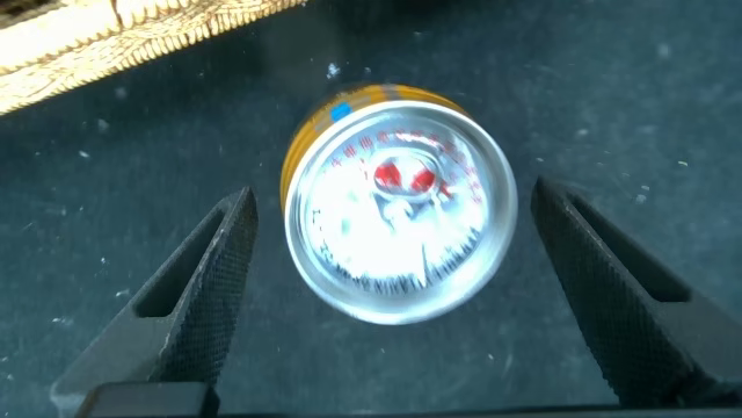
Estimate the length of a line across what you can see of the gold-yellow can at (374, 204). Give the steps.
Actual size ≈ 6.0 cm
Edges: (281, 204), (516, 204)
Size in pixels = 516 - 281 = 235 px
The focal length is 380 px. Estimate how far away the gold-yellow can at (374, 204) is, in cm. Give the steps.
Depth = focal length · actual size / size in pixels = 380 · 6.0 / 235 = 9.7 cm
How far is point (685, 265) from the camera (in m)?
0.214
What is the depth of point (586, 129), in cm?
18.2
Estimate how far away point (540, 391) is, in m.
0.238
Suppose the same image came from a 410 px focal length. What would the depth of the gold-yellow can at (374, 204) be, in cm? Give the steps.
Depth = focal length · actual size / size in pixels = 410 · 6.0 / 235 = 10.5 cm
